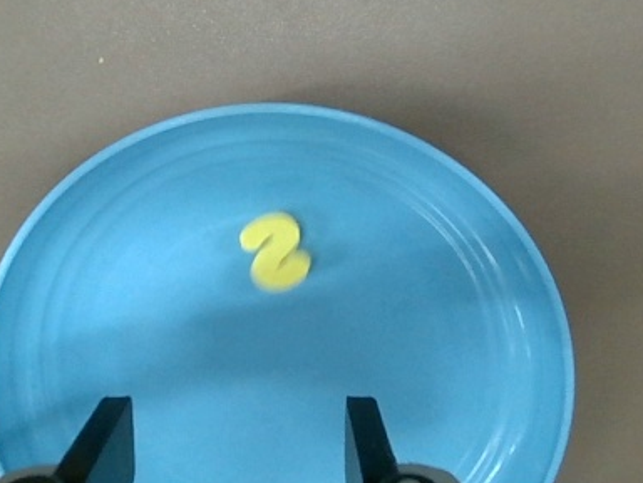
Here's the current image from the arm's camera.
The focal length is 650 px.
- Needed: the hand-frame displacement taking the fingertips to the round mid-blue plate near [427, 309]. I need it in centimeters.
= right by 6.2, up by 1.4 and forward by 6.0
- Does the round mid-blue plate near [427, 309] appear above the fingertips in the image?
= yes
